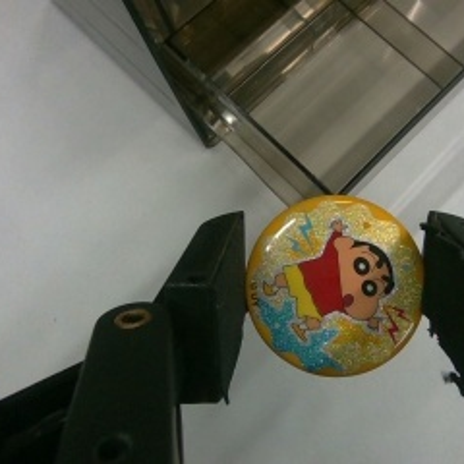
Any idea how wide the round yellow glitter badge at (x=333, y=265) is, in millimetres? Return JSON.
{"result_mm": 37}
